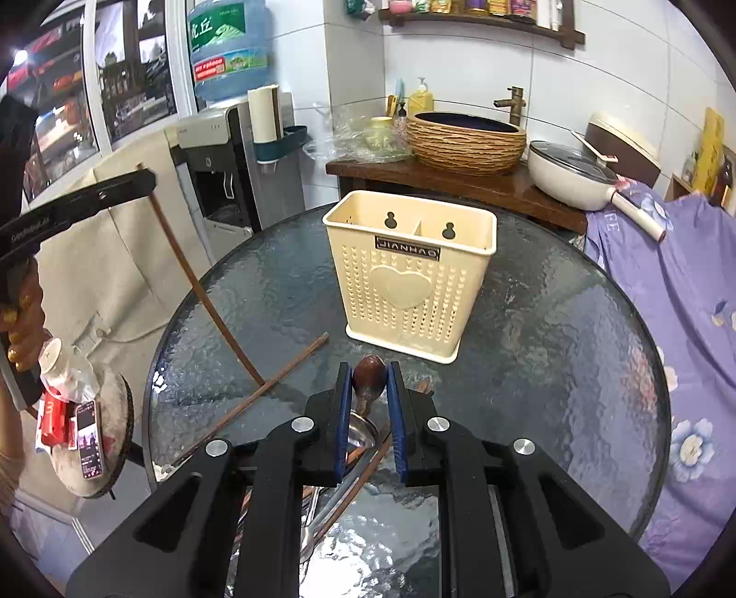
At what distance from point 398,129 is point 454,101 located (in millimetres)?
300

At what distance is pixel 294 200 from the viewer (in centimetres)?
101.5

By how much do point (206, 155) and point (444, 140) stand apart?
0.732 m

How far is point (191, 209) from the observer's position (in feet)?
3.031

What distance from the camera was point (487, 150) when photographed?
62.8 centimetres

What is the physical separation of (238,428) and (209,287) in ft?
0.856

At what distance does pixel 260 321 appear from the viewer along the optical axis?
1.199 feet

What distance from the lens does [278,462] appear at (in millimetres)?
60

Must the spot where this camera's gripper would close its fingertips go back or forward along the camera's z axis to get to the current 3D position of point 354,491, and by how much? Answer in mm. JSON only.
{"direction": "forward", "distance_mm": 81}

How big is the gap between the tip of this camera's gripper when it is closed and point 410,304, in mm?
143

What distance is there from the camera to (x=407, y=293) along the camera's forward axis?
0.255 metres

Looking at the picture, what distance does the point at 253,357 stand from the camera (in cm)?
32.3

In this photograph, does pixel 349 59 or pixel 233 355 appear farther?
pixel 349 59

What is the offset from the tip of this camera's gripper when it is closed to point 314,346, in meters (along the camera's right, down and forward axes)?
(-0.065, 0.023, 0.205)

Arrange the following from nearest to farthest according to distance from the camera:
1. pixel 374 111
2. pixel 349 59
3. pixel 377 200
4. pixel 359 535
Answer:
pixel 359 535 < pixel 377 200 < pixel 349 59 < pixel 374 111

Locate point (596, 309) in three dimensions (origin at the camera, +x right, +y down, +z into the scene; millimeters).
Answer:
(369, 21, 345)

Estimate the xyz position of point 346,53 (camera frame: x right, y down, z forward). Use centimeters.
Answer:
(-7.0, -80.8, 68.1)

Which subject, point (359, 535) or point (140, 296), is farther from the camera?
point (140, 296)

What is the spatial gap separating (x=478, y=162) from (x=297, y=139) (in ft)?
1.790

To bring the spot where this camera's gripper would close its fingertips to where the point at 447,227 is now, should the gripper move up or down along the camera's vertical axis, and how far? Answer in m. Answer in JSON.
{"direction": "up", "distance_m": 0.105}

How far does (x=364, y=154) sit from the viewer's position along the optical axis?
2.692 feet

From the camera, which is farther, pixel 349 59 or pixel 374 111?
pixel 374 111

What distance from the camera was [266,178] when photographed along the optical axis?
2.733ft

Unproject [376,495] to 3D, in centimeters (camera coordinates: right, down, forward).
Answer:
(0.8, 17.7, 20.8)

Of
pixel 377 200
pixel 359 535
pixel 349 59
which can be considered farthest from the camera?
pixel 349 59

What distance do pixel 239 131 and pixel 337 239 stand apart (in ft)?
2.247

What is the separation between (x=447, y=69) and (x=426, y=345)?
1086 millimetres
